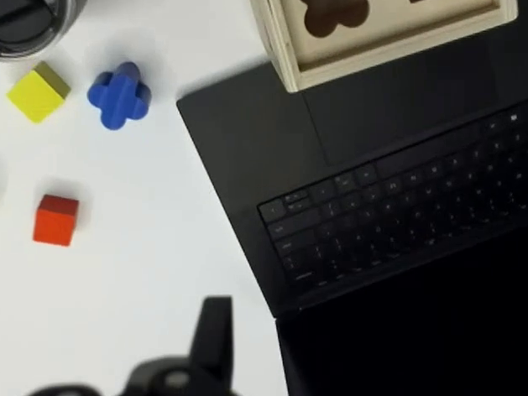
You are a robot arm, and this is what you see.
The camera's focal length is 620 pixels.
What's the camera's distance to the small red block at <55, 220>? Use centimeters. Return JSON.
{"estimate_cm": 49.6}
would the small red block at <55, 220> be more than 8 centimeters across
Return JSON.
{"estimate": false}
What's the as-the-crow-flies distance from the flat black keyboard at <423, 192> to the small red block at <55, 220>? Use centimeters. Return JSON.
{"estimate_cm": 31.3}
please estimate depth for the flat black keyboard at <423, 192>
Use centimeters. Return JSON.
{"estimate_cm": 54.7}
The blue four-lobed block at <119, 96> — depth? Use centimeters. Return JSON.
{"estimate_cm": 43.3}
